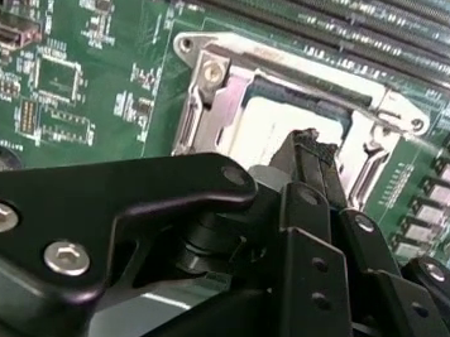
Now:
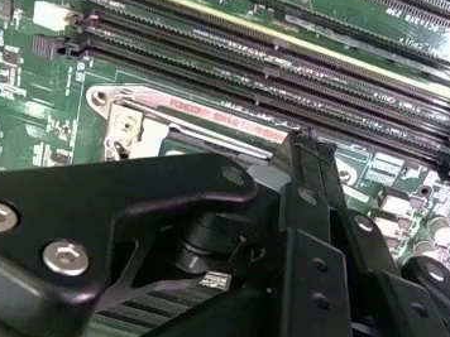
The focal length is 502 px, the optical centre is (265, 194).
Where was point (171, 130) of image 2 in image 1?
[255, 77]
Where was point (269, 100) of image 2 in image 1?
[353, 46]
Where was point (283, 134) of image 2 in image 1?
[362, 81]
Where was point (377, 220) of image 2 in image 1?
[448, 167]
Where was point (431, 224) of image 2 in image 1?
out of view
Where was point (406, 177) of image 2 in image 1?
out of view
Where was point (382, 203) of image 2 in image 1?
out of view
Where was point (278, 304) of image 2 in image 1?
on the gripper
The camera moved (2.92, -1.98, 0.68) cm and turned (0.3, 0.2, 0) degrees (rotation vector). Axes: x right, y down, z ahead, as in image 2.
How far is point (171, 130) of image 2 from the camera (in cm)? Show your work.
Same point in image 1: (255, 77)
Lens distortion: small
Corrected for the turn = (255, 77) rotated by (-0.3, -0.2, 0) degrees = (253, 80)
Disparity in x = 253 - 171 = 82 px
Pixels from centre = 253 - 265 = -12 px
Depth = (focal length * move right - pixels from centre * move ahead) / disparity = (502 * 2.92 - (-12) * 0.68) / 82 = (1465.84 - (-8.16)) / 82 = 1474 / 82 = 18.0 cm
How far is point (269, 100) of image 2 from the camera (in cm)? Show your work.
Same point in image 1: (353, 46)
Lens distortion: small
Corrected for the turn = (353, 46) rotated by (-0.3, -0.2, 0) degrees = (351, 49)
Disparity in x = 351 - 269 = 82 px
Pixels from centre = 351 - 265 = 86 px
Depth = (focal length * move right - pixels from centre * move ahead) / disparity = (502 * 2.92 - 86 * 0.68) / 82 = (1465.84 - 58.48) / 82 = 1407.36 / 82 = 17.2 cm
